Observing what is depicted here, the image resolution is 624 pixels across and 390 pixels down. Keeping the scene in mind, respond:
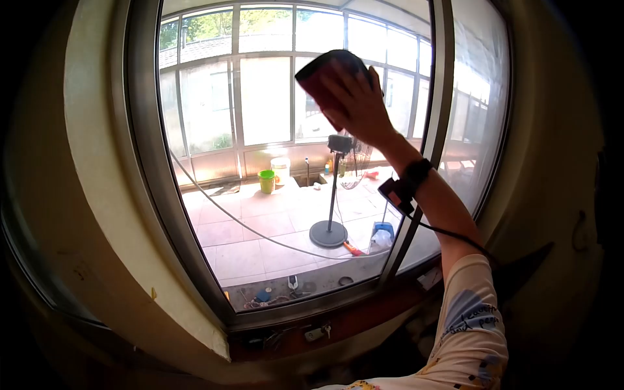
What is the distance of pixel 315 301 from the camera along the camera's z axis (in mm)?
619

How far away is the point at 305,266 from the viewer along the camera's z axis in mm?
1775

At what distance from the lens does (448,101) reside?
320 millimetres

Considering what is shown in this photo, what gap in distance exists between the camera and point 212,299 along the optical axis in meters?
0.464

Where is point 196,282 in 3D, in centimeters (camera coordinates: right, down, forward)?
(-27.7, 21.5, 41.9)

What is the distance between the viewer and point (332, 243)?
2.108 meters

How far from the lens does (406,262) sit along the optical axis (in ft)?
2.491

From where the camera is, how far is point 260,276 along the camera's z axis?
1.663 m

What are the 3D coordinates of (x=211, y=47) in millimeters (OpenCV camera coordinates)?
(-2796, -4461, 4216)

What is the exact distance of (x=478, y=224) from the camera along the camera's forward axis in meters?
0.748

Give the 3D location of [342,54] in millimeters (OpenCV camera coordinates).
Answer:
(58, -222, 251)

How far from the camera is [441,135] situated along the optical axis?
1.174ft
